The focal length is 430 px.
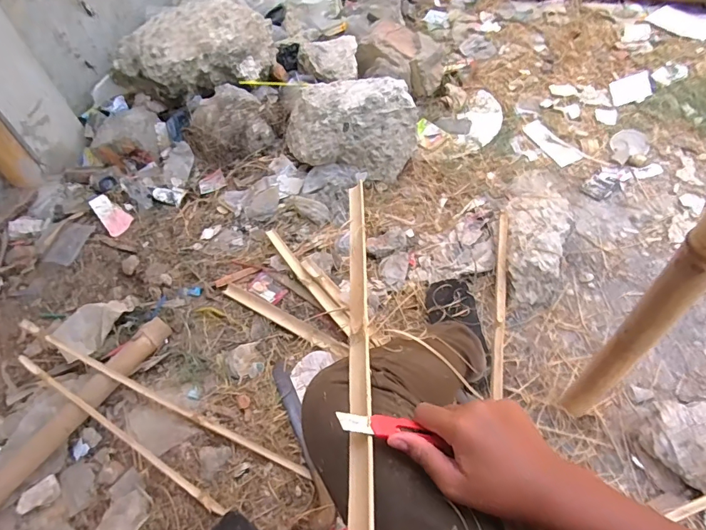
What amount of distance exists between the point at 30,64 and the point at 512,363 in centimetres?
137.4

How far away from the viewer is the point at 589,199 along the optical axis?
1.08 meters

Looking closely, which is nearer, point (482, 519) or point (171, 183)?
point (482, 519)

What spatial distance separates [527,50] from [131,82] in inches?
48.82

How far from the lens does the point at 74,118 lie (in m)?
1.25

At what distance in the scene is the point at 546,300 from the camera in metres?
0.91

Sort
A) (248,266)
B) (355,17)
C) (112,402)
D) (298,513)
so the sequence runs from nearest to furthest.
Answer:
(298,513)
(112,402)
(248,266)
(355,17)

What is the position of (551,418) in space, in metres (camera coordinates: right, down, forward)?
(0.347, 0.267, 0.758)

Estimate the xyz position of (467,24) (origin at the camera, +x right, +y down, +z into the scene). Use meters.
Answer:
(0.417, -0.876, 1.583)

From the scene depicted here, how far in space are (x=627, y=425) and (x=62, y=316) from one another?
3.886 feet

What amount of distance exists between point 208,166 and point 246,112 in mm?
186

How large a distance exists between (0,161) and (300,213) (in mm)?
801

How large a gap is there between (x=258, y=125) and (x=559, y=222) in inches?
31.27

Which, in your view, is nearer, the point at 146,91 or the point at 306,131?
the point at 306,131

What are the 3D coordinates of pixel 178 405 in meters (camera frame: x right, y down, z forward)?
(-0.331, 0.265, 0.823)

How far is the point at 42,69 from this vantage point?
1.15m

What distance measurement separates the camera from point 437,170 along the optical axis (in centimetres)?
117.4

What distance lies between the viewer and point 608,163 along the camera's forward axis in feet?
3.75

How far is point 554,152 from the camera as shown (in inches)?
46.51

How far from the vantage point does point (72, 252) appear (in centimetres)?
107.6

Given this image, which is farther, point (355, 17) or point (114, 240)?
point (355, 17)

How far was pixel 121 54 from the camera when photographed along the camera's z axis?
121.4cm

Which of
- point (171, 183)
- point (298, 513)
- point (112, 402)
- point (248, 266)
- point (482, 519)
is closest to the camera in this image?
point (482, 519)
